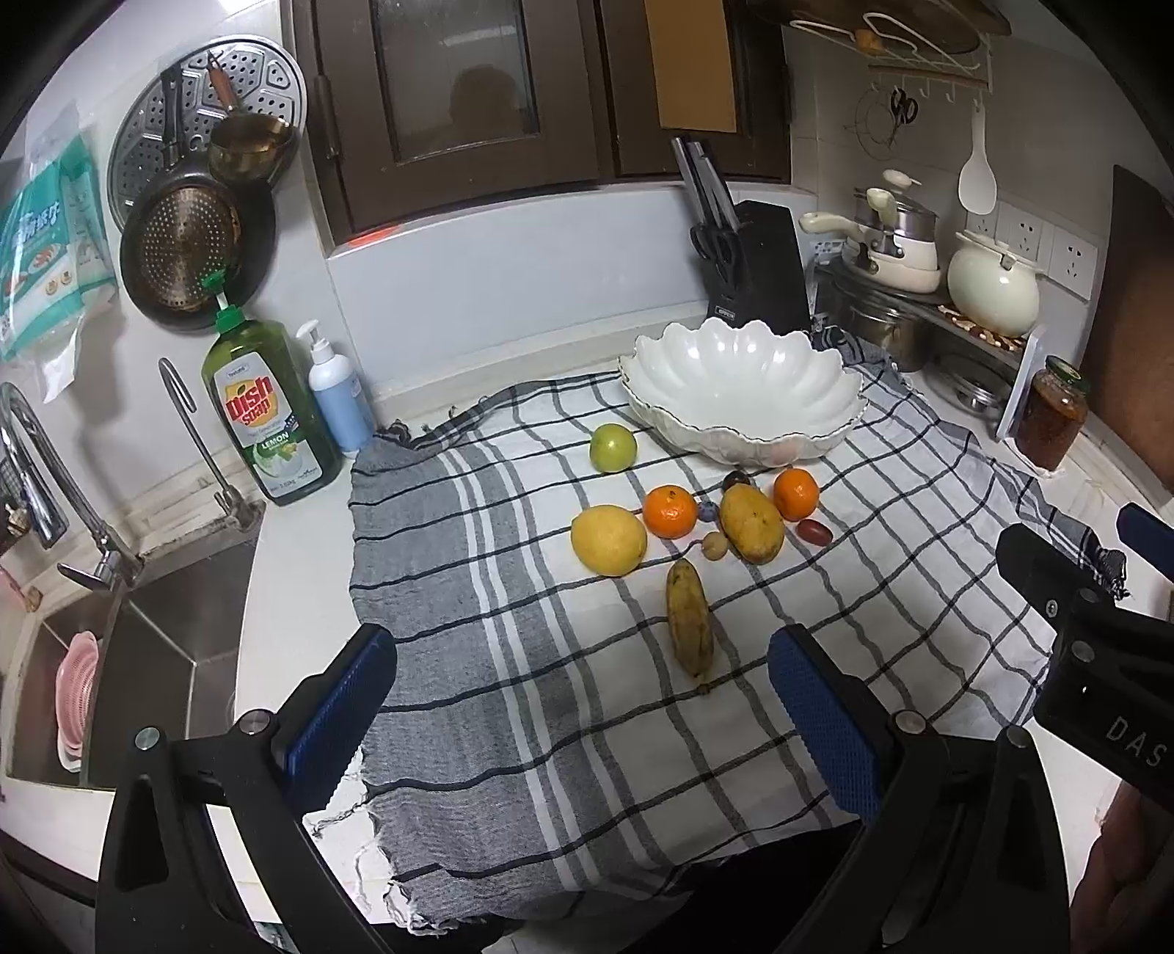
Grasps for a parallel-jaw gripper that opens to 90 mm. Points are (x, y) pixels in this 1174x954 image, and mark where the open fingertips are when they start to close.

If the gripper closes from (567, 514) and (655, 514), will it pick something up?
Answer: No

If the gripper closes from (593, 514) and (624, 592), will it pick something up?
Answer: Yes

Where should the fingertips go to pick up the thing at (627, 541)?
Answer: [[562, 549], [656, 549]]

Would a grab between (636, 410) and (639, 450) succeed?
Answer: No

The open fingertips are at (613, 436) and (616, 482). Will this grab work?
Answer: Yes

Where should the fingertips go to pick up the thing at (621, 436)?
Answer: [[575, 459], [653, 459]]

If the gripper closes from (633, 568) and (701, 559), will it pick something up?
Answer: No

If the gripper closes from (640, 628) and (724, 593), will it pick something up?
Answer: Yes

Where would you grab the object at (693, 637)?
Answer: [[655, 630], [721, 622]]

